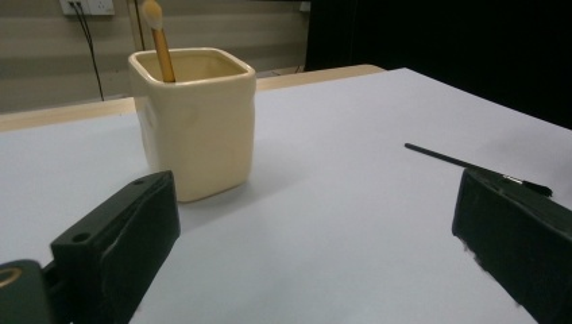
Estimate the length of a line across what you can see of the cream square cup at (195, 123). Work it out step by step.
Actual span ≈ 13.3 cm
Edges: (190, 49), (201, 197)
Span in pixels = √((201 − 190)² + (197 − 49)²) = 148 px
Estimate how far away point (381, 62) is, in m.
1.366
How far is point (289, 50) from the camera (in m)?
1.848
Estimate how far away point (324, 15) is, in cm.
135.7
